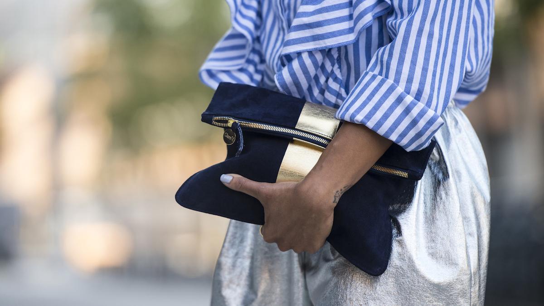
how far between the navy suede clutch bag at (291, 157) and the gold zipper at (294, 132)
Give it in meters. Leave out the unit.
0.031
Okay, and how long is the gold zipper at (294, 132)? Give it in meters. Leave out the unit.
0.251
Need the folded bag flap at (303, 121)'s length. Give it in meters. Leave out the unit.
0.280
